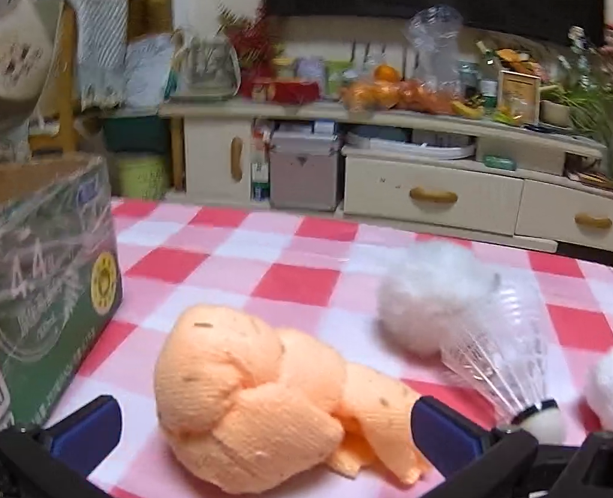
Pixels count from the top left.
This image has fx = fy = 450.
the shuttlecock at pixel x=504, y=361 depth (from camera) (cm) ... 19.1
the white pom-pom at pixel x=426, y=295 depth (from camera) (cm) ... 22.2
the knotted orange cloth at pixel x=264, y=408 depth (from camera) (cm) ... 14.1
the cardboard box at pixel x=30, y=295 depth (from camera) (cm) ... 16.5
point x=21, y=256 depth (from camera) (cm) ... 15.8
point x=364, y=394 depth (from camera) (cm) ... 16.7
